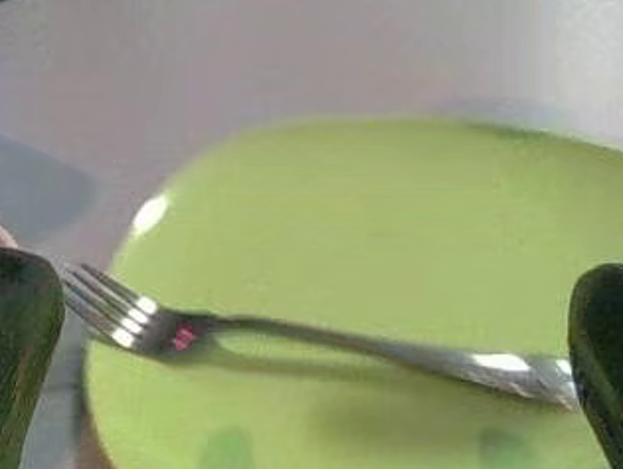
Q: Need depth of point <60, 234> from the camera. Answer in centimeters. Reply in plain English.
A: Approximately 35.1 centimeters.
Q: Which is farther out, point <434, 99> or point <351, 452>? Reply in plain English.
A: The more distant is point <434, 99>.
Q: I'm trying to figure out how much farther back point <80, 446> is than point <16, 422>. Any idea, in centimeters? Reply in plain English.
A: Looks like 15.1 centimeters.
